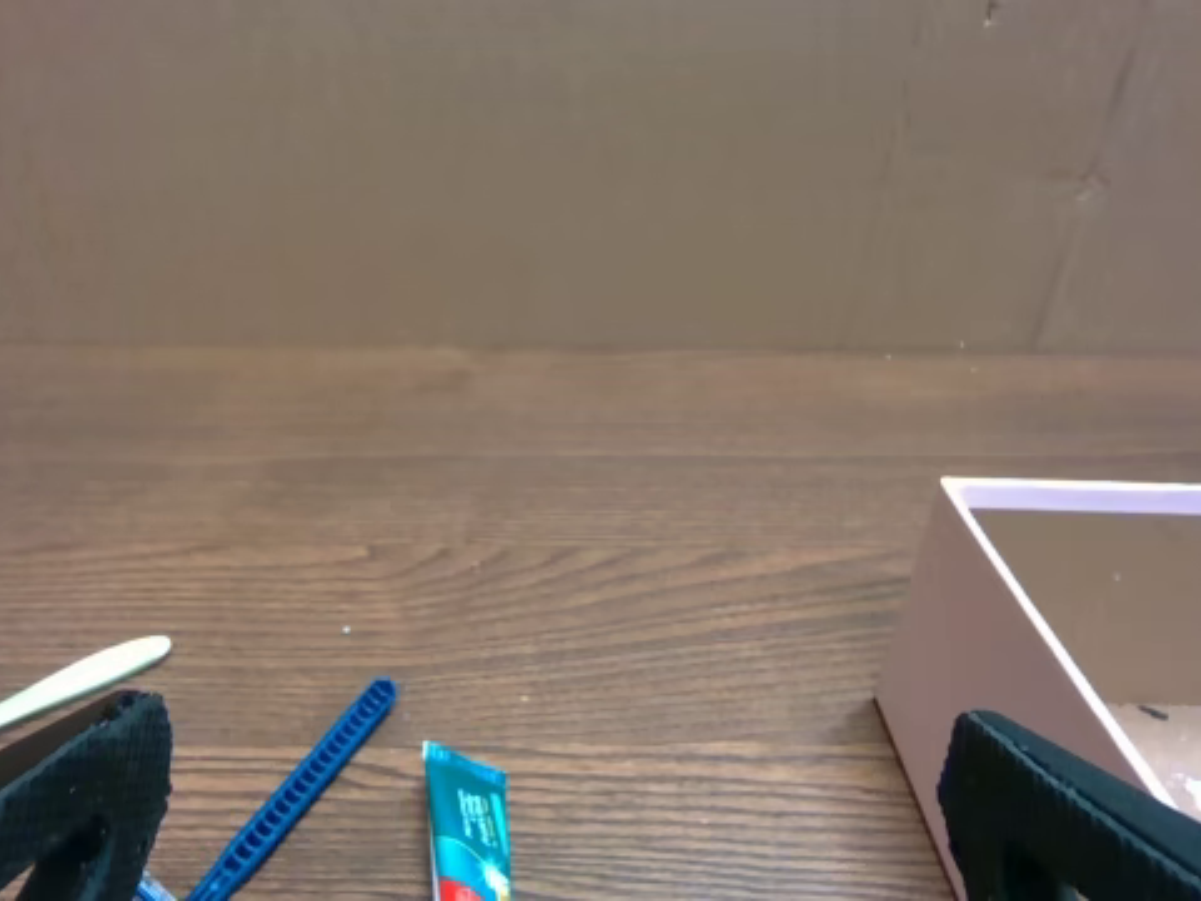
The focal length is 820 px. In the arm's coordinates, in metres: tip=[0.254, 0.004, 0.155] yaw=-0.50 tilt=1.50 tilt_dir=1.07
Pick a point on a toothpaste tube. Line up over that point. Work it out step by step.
Toothpaste tube: at (469, 837)
Going straight down, the gripper lands: below the picture
Offset right in the picture ≈ -0.022 m
Offset up in the picture ≈ 0.090 m
Picture right, in the arm's axes = (cos(yaw), sin(yaw)) = (cos(-0.50), sin(-0.50)) = (0.878, -0.479)
Picture up, in the arm's axes = (-sin(yaw), cos(yaw)) = (0.479, 0.878)
Move = offset right × picture right + offset up × picture up = -0.022 × (0.878, -0.479) + 0.090 × (0.479, 0.878) = (0.024, 0.090) m
Goal = tip + move = (0.254, 0.004) + (0.024, 0.090) = (0.278, 0.094) m
Length of the move = √(0.024² + 0.090²) = 0.093 m
Lined up to begin with (within 0.02 m)? 0.093 ≥ 0.02, so no
